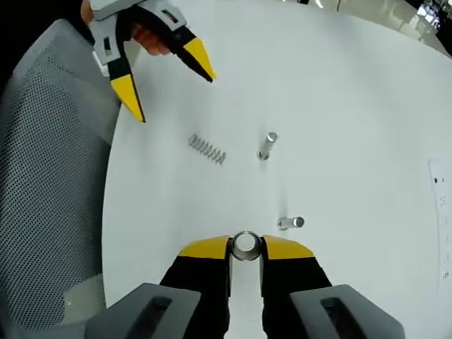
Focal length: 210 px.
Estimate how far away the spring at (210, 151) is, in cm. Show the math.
Actual size ≈ 5.6 cm
Opposite edges: (189, 138), (224, 160)
Size in pixels = √((224 − 189)² + (160 − 138)²) = 41 px
Depth = focal length × actual size ÷ size in pixels = 210 × 5.6 ÷ 41 = 28.7 cm
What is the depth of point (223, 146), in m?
0.283
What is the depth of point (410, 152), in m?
0.305
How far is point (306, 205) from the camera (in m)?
0.258
